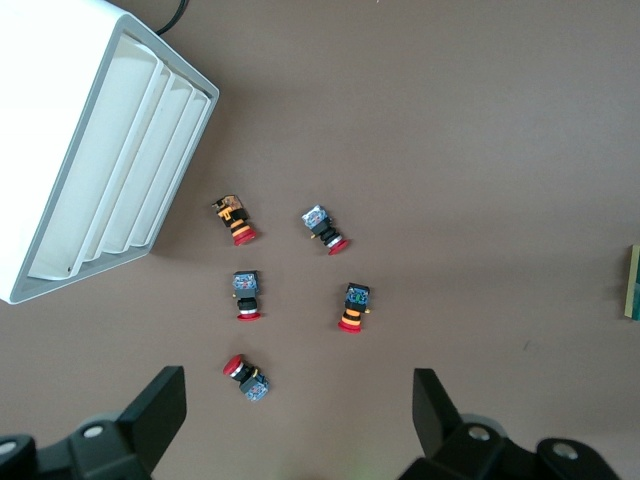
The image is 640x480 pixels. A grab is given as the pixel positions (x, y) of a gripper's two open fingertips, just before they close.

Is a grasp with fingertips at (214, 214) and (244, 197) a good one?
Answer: Yes

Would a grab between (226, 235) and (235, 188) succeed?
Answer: Yes

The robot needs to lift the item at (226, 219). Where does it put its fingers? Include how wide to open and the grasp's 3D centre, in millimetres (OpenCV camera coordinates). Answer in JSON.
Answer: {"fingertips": [[223, 226], [250, 211]], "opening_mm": 50, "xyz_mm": [-137, -40, 616]}

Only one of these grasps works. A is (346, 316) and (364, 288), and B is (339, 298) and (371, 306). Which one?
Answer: B

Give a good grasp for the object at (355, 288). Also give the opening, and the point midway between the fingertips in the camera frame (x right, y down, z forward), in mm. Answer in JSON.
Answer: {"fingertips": [[337, 302], [371, 310]], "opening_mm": 57, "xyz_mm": [52, 102, 636]}

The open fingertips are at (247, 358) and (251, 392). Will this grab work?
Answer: No

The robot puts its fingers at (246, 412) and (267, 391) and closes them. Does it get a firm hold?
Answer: No

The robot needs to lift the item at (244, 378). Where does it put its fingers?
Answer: [[236, 385], [261, 365]]

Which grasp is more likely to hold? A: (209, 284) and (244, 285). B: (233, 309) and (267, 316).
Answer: B

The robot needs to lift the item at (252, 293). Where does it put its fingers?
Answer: [[231, 295], [263, 294]]

